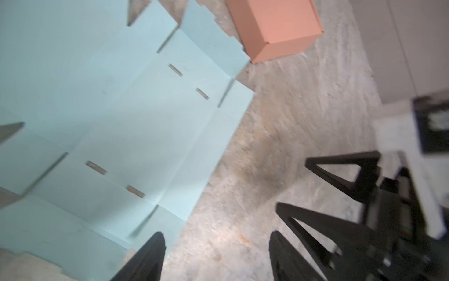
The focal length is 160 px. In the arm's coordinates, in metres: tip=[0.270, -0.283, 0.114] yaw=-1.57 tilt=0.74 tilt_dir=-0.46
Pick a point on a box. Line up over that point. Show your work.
Box: at (279, 27)
Going straight down, the gripper lands at: (181, 209)
Gap right in the picture ≈ 0.131 m
Gap up in the picture ≈ 0.250 m
Picture right, in the arm's axes = (cos(yaw), sin(yaw)) = (cos(-1.57), sin(-1.57)) = (0.001, -1.000)
Picture up, in the arm's axes = (-sin(yaw), cos(yaw)) = (1.000, 0.001)
Move = gap right × picture right + gap up × picture up = 0.131 × (0.001, -1.000) + 0.250 × (1.000, 0.001) = (0.250, -0.131) m
Target = tip + move = (0.270, -0.283) + (0.250, -0.131) = (0.520, -0.414) m
Length of the move = √(0.250² + (-0.131)²) = 0.282 m
Lined up already (within 0.02 m)? 0.282 ≥ 0.02, so no
